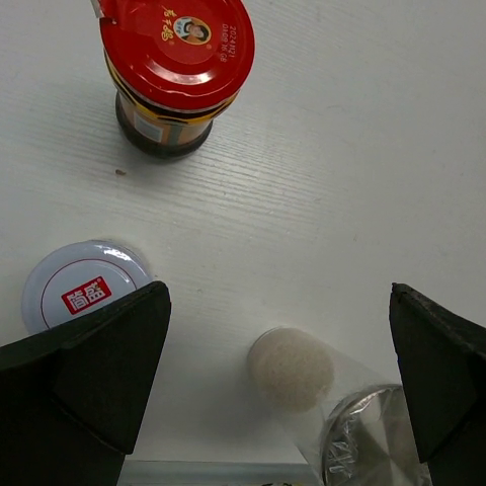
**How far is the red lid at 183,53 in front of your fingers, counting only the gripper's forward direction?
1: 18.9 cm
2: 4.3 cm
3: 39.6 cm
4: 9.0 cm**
4

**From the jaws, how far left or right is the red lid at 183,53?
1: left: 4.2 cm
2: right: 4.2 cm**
1

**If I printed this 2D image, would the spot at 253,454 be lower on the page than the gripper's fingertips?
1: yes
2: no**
1

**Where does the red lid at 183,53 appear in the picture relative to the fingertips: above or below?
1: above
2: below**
1

